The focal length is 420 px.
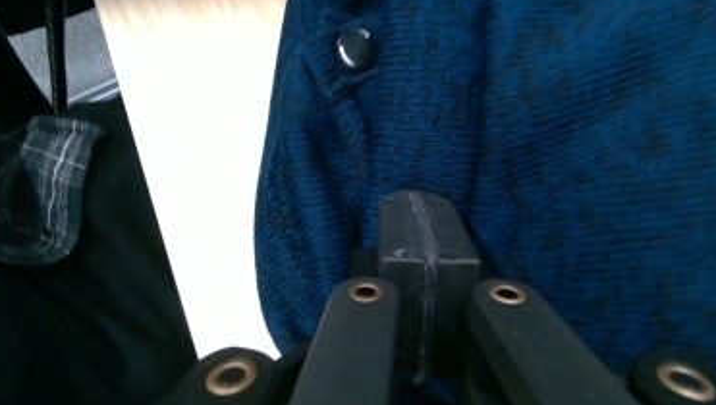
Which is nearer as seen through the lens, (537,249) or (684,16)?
(537,249)

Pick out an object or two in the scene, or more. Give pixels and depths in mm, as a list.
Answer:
- button (358, 47): 127 mm

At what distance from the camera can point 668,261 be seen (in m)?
0.09

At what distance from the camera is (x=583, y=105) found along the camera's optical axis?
11.7 cm

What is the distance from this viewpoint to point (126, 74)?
0.19 m

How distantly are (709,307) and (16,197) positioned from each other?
1.046ft

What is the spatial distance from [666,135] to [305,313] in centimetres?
10.5

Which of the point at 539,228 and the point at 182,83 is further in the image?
the point at 182,83

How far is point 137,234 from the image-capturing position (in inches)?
9.53

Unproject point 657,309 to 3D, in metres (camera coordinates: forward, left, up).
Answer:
(0.091, -0.067, -0.024)

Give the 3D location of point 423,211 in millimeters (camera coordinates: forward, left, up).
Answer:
(92, -15, -2)

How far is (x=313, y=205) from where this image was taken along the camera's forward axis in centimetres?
10.8

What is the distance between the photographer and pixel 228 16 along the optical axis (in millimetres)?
194

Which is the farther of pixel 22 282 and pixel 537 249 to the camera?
pixel 22 282

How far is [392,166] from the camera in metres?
0.11

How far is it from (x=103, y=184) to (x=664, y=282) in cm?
26.7

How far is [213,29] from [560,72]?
0.496ft

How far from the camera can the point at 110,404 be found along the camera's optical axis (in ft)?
0.73
